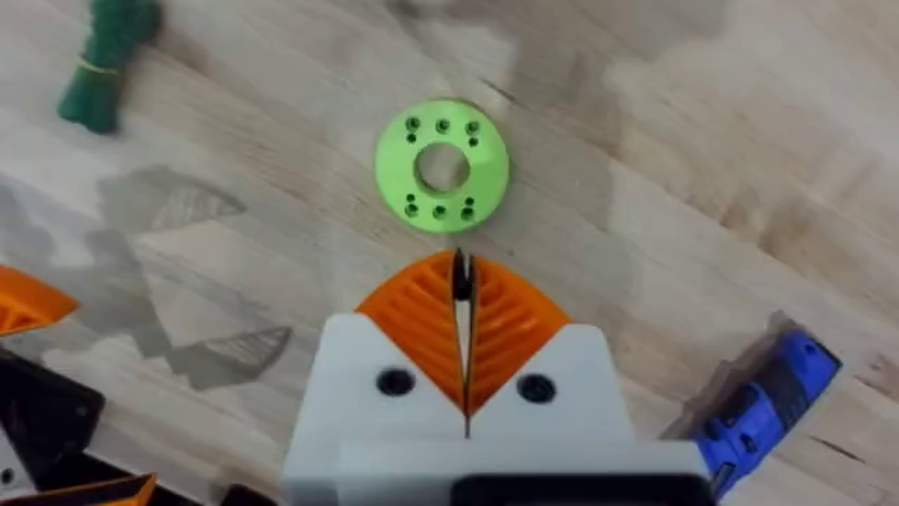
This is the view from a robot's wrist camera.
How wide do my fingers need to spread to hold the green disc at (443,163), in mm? About 89 mm
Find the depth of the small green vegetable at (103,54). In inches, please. About 12.5 in
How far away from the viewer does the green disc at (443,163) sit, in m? About 0.358 m
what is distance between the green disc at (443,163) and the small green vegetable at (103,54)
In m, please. About 0.223 m
